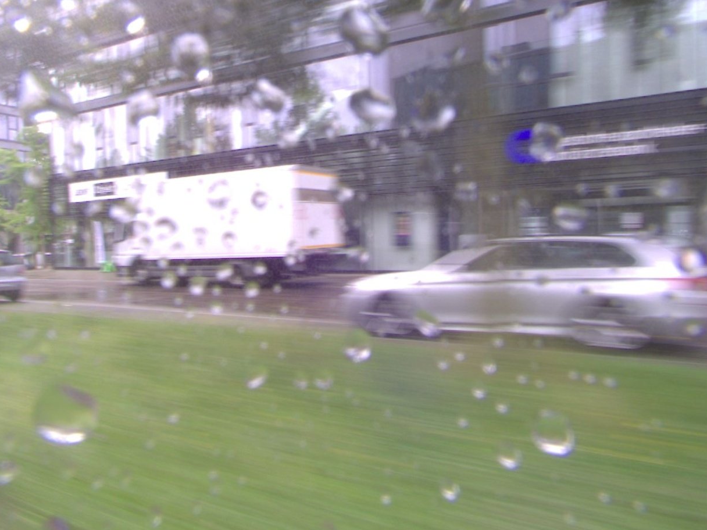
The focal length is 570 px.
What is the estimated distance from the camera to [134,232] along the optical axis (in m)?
19.3

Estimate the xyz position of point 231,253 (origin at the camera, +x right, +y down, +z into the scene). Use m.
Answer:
(-3.78, -0.34, 17.33)

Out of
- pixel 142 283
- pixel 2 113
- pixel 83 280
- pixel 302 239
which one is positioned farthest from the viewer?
pixel 83 280

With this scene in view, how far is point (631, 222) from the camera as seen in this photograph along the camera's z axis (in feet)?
56.6

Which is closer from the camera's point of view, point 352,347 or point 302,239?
point 352,347

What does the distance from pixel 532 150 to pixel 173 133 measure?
18884 mm

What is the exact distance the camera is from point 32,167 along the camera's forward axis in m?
32.0

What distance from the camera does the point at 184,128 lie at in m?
28.7

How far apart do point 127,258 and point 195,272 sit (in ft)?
11.0

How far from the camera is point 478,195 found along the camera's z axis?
573 cm

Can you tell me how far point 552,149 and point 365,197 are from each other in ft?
21.2

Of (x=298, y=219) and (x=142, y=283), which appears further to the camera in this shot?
(x=142, y=283)

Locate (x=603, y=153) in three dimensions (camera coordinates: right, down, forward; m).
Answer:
(7.13, -3.08, 16.80)

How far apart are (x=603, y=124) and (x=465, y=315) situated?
451 inches

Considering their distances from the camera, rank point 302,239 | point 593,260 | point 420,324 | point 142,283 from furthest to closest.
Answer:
1. point 142,283
2. point 302,239
3. point 420,324
4. point 593,260

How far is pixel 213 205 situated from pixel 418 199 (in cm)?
731

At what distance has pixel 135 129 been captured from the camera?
2739cm

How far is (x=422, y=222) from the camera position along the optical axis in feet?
66.9

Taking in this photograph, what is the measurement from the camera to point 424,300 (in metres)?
8.20

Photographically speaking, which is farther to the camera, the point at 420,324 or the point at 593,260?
the point at 420,324

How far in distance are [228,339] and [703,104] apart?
15.2 meters

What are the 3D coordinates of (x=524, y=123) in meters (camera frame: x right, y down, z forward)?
(5.35, -4.29, 18.26)

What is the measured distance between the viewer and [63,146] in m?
30.3
